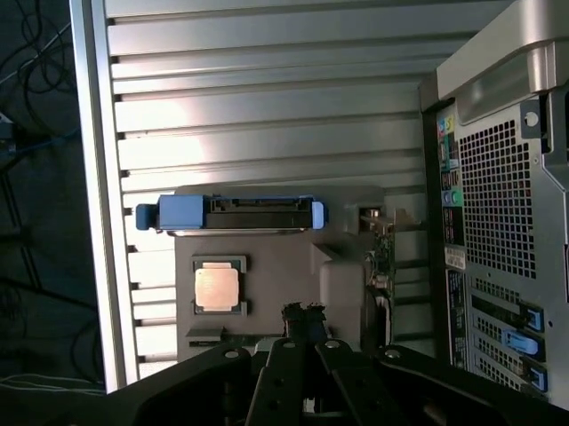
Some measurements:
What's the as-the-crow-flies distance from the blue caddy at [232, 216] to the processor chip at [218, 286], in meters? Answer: 0.155
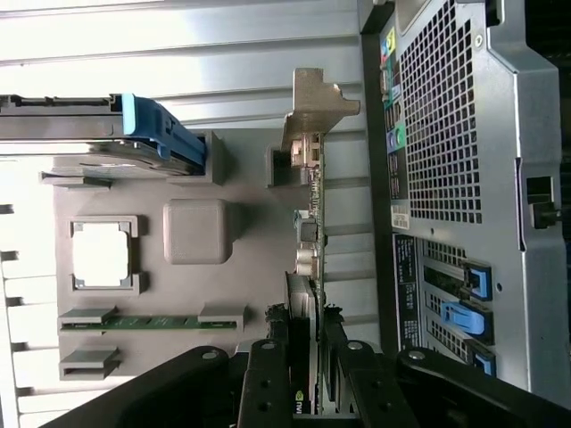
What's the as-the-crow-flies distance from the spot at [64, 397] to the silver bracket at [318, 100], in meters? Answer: 0.339
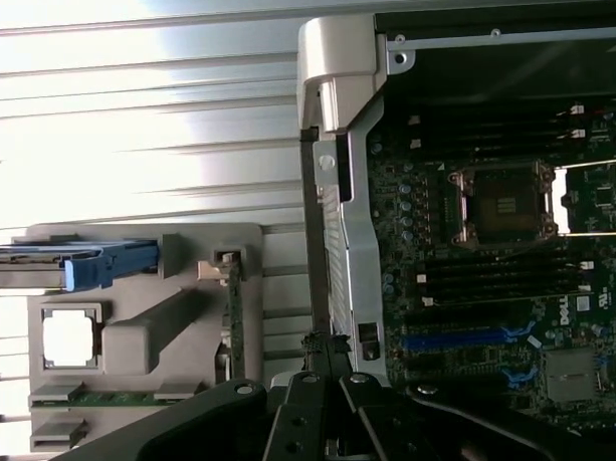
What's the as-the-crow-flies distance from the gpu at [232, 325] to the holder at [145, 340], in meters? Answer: 0.077
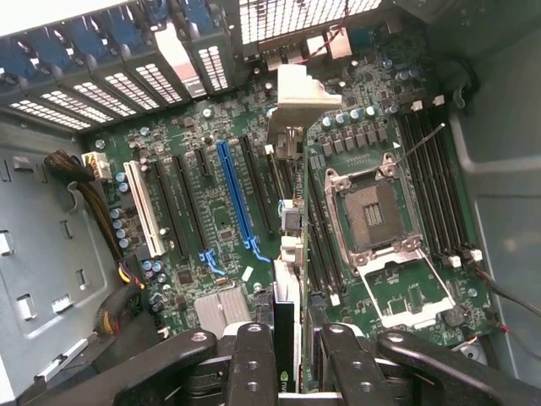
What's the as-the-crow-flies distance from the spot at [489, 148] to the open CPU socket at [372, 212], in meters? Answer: 0.108
